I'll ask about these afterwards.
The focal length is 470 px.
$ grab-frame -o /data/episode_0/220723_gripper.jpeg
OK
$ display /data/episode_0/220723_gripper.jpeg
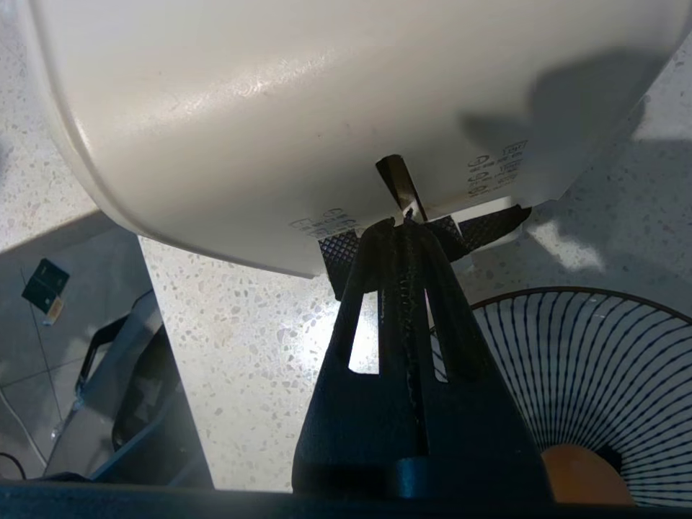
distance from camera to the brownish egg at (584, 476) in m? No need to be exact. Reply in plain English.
It's roughly 0.19 metres from the lens.
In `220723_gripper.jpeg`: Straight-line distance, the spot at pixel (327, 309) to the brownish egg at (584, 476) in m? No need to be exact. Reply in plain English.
~0.14 metres
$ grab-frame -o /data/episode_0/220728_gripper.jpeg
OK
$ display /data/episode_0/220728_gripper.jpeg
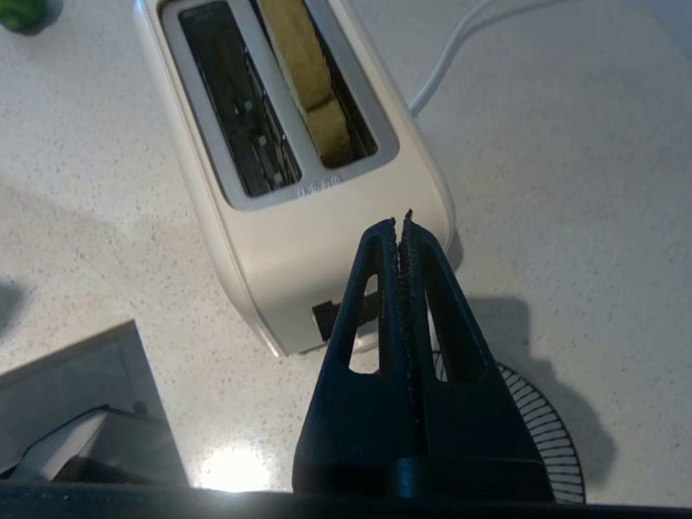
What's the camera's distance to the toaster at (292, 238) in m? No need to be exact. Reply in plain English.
The camera is 0.22 metres from the toaster at (292, 238).
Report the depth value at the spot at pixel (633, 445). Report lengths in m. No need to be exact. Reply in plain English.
0.35 metres from the camera.
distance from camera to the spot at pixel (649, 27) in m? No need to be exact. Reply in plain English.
About 0.48 metres.
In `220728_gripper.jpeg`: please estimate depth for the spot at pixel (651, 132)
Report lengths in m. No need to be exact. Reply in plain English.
The camera is 0.44 metres from the spot at pixel (651, 132).
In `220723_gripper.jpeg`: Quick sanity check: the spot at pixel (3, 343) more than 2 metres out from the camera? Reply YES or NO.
NO
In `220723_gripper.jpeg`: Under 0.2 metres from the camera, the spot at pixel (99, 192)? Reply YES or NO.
YES
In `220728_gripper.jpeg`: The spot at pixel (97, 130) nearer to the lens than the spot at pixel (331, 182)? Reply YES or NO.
NO
